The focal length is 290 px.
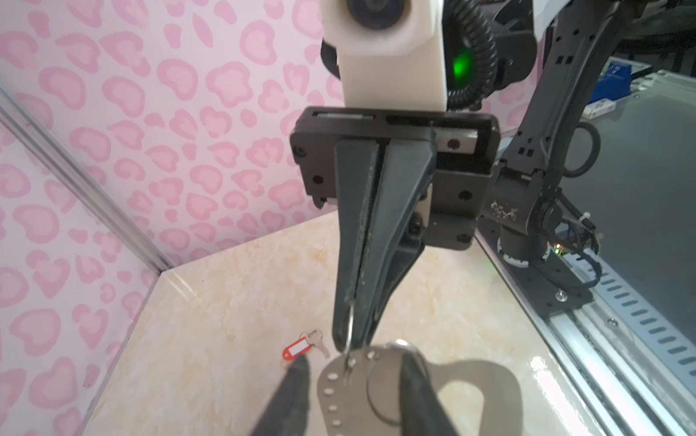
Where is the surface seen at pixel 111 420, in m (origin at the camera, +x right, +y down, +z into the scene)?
(-0.379, 0.302, 0.488)

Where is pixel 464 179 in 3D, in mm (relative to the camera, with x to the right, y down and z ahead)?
(58, -18, 145)

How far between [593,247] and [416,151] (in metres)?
0.46

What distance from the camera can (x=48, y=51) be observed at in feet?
1.63

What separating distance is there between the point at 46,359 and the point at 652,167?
1.07 m

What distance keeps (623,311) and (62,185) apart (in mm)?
965

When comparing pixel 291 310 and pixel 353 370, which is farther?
pixel 291 310

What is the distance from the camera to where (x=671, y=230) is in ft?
1.35

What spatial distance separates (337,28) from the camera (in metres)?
0.09

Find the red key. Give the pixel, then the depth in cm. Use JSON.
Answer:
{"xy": [299, 348], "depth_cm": 46.1}

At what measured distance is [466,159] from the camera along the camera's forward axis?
145 mm

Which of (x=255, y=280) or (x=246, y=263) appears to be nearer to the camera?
(x=255, y=280)

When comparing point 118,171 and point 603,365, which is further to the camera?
point 118,171

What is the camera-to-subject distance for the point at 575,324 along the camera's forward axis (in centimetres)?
37.4

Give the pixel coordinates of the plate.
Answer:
[352, 407]

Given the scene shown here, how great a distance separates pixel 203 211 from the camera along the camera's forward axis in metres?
0.72

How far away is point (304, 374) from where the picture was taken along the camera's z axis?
0.297ft

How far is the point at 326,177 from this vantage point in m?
0.16
